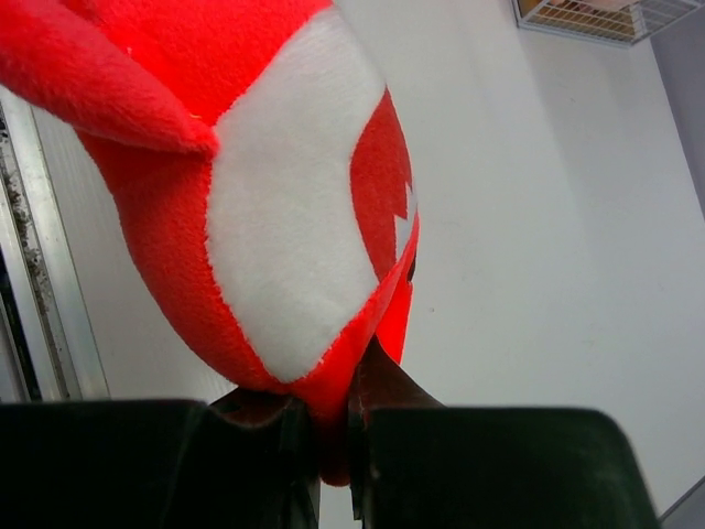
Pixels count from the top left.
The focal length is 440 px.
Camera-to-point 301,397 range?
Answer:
Seen from the camera, point 301,397 lies at a depth of 81 mm.
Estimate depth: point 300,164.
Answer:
The z-distance from the camera to point 300,164 is 84 mm.
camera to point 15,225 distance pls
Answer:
The estimated depth of point 15,225 from the camera is 249 mm.
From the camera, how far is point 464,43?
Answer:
The range from the camera to point 464,43 is 422 mm.
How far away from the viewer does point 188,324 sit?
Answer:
Judging by eye, point 188,324 is 82 mm from the camera.
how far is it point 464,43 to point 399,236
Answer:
Point 464,43 and point 399,236 sit about 395 mm from each other.
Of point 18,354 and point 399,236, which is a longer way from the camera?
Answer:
From the camera's viewpoint, the farther of point 18,354 and point 399,236 is point 18,354.
